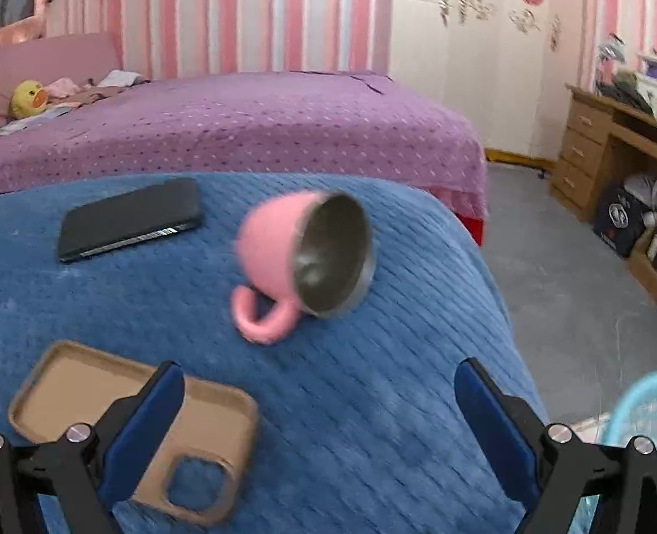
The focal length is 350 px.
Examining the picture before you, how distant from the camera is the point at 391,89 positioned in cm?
135.4

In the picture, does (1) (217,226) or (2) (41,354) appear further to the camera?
(1) (217,226)

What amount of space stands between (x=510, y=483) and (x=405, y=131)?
0.913m

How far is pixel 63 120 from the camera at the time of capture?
1069 mm

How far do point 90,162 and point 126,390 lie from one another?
0.994 metres

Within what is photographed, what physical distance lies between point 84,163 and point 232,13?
214.6 centimetres

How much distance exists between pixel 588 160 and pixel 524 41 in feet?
3.429

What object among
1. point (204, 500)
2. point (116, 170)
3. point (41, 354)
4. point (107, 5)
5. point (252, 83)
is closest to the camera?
point (204, 500)

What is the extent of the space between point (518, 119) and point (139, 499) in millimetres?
2782

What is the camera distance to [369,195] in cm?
34.4

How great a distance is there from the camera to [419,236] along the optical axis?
296 mm

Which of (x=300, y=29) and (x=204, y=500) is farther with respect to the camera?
(x=300, y=29)

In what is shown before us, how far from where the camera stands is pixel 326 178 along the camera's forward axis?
37.7cm

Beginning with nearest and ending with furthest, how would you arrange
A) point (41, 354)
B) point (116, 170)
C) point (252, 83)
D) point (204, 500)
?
point (204, 500), point (41, 354), point (116, 170), point (252, 83)

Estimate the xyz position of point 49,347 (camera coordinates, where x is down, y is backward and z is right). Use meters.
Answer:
(0.056, -0.172, -0.188)

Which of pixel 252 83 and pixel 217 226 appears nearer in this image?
pixel 217 226

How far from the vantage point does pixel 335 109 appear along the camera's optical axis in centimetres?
89.5

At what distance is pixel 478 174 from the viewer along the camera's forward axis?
0.898 meters

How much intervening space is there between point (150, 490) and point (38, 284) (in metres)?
0.227

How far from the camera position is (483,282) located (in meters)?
0.282

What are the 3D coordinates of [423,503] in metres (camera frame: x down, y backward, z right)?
(0.108, -0.127, 0.044)

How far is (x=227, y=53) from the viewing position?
2341 mm

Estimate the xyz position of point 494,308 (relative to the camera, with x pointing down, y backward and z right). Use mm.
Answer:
(33, -252, 133)
